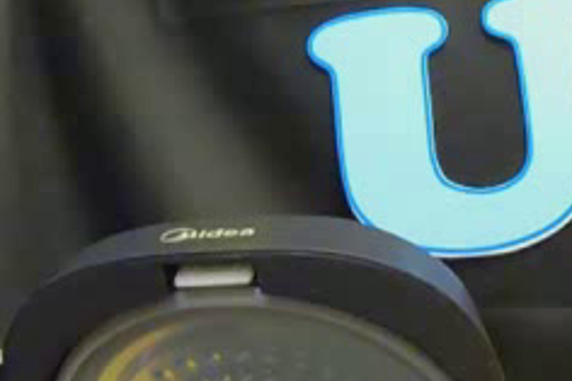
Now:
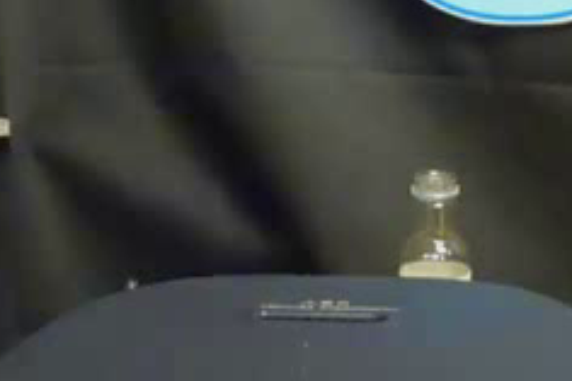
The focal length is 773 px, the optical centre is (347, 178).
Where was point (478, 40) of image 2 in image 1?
[433, 269]
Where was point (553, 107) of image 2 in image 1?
[507, 327]
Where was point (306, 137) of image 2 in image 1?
hidden
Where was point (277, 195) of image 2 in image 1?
out of view
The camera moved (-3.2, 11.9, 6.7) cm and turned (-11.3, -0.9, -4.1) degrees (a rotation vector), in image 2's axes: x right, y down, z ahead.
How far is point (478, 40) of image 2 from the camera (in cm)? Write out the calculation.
In image 1: (433, 269)
Lens distortion: too large to triangulate
Estimated depth ~ 79.7 cm
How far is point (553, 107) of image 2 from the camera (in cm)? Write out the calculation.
In image 1: (507, 327)
Lens distortion: too large to triangulate
Estimated depth ~ 78.4 cm
